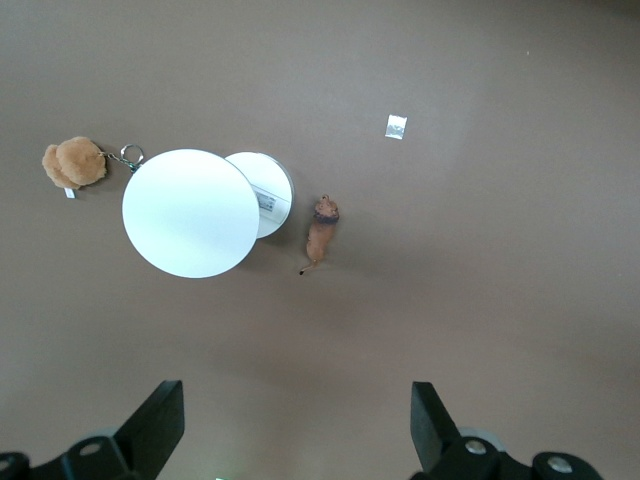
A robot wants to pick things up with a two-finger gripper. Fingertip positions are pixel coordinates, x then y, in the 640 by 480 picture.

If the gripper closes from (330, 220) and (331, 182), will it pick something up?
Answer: No

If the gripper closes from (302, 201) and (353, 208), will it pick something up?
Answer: Yes

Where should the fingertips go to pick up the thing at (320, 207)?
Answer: [[304, 223], [340, 233]]

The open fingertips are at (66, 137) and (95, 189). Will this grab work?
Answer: Yes

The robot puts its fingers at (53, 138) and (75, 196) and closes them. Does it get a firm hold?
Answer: Yes

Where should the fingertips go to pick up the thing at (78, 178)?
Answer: [[67, 135], [89, 193]]

